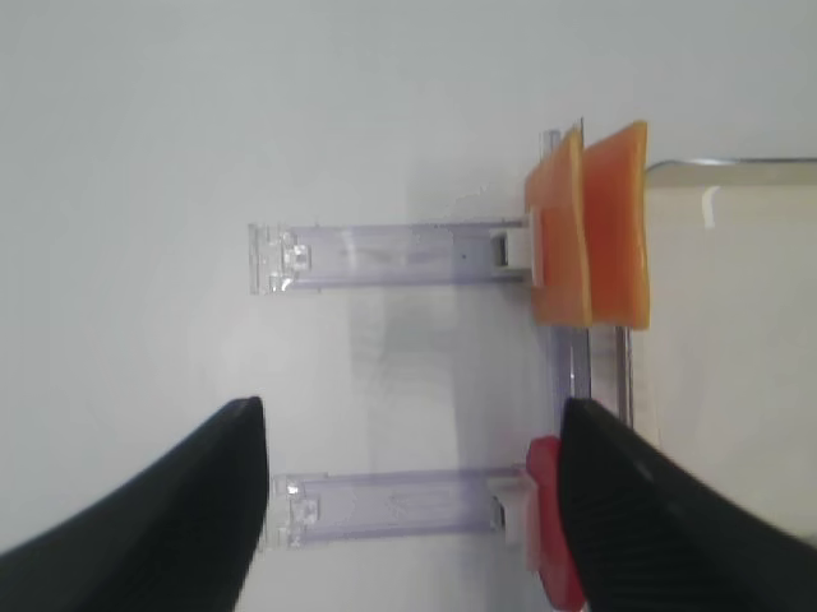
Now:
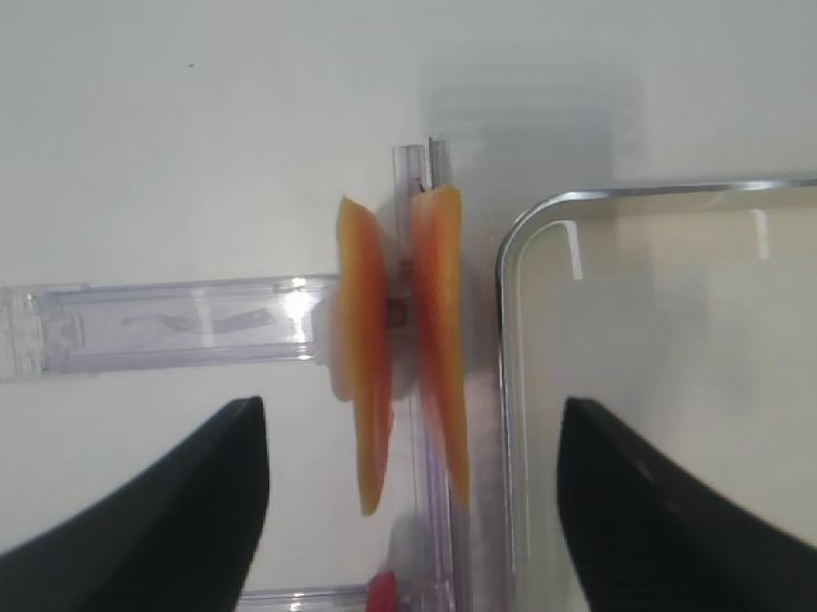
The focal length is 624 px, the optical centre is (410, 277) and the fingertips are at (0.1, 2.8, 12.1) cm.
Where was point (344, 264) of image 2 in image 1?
[571, 172]
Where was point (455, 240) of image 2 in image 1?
[642, 155]
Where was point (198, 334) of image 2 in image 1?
[393, 265]
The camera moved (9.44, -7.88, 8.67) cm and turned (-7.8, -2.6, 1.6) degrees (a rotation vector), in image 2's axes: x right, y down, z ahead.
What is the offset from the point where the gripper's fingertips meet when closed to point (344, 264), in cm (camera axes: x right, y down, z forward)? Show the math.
Same point in image 1: (571, 172)
Lens distortion: small
Corrected for the turn = (571, 172) rotated by (7.8, 2.6, -1.6) degrees = (603, 75)
Disparity in x = 603 - 344 = 259 px
Pixels from centre = 603 - 410 = 193 px
Depth = (focal length × move right - pixels from centre × move ahead) / disparity = (624 × 9.44 - 193 × 8.67) / 259 = (5890.56 - 1673.31) / 259 = 4217.25 / 259 = 16.3 cm
Right of the camera = (x - centre x) × depth / focal length = (344 - 410) × 16.3 / 624 = -1.7 cm
Down from the camera = (y - centre y) × depth / focal length = (264 - 277) × 16.3 / 624 = -0.3 cm
From the fingertips = (right, down, depth) - fingertips = (-1.7, -0.3, 16.3) - (0.1, 2.8, 12.1) = (-1.8, -3.1, 4.2) cm
If I closed now, would that point be between the fingertips? no
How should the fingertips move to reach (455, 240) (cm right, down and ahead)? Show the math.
Same point in image 1: (642, 155)
Lens distortion: small
Corrected for the turn = (642, 155) rotated by (7.8, 2.6, -1.6) degrees = (680, 53)
Disparity in x = 680 - 455 = 225 px
Pixels from centre = 680 - 410 = 270 px
Depth = (focal length × move right - pixels from centre × move ahead) / disparity = (624 × 9.44 - 270 × 8.67) / 225 = (5890.56 - 2340.9) / 225 = 3549.66 / 225 = 15.8 cm
Right of the camera = (x - centre x) × depth / focal length = (455 - 410) × 15.8 / 624 = 1.1 cm
Down from the camera = (y - centre y) × depth / focal length = (240 - 277) × 15.8 / 624 = -0.9 cm
From the fingertips = (right, down, depth) - fingertips = (1.1, -0.9, 15.8) - (0.1, 2.8, 12.1) = (1.0, -3.7, 3.7) cm
If I closed now, would that point be between the fingertips? no
